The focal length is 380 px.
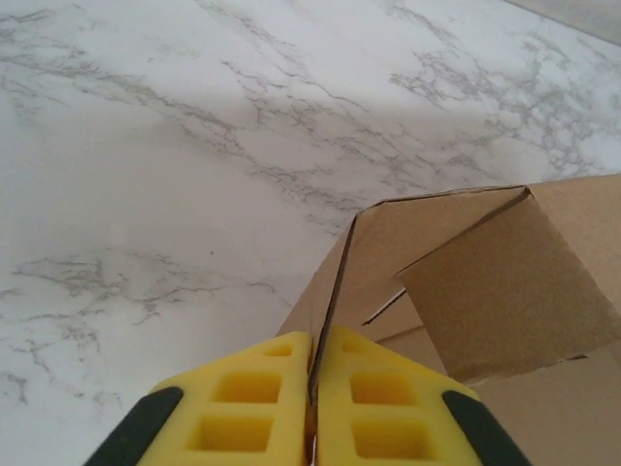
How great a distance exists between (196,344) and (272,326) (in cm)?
4.5

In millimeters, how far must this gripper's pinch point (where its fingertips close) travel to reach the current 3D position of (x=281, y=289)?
144

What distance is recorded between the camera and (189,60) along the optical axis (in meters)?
0.26

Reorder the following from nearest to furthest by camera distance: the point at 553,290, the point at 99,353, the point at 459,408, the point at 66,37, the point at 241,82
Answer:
the point at 459,408 → the point at 553,290 → the point at 99,353 → the point at 66,37 → the point at 241,82

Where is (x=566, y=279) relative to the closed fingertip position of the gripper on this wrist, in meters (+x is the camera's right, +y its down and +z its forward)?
(0.072, -0.016, 0.012)

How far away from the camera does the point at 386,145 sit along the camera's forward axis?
0.32m

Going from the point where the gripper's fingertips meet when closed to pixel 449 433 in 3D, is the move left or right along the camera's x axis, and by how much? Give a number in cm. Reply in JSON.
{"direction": "right", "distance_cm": 1.9}

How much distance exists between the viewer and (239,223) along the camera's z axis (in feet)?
0.78

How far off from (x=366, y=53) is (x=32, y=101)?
260 mm

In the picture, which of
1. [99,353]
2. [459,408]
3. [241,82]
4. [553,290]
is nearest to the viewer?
[459,408]

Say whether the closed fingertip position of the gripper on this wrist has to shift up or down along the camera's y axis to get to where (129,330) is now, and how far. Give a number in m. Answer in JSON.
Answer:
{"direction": "down", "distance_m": 0.022}

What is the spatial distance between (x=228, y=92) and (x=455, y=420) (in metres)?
0.26

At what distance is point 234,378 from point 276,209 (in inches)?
7.38

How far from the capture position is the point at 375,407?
6.0 cm

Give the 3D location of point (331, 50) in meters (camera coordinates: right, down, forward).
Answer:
(0.019, -0.154, 0.324)

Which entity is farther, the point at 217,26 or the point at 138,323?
the point at 217,26

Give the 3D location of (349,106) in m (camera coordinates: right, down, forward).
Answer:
(0.033, -0.103, 0.312)

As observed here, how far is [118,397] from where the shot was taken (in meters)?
0.18

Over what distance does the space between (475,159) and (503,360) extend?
11.18 inches

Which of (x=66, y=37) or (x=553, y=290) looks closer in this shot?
(x=553, y=290)

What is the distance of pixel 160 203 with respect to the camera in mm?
222

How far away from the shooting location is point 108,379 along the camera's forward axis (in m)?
0.18

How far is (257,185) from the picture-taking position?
0.25m

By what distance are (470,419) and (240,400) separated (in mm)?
41

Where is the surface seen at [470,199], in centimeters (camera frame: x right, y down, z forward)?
(4.6, -0.9, 10.9)

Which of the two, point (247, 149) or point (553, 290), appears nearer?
point (553, 290)

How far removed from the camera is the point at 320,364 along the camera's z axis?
0.07 metres
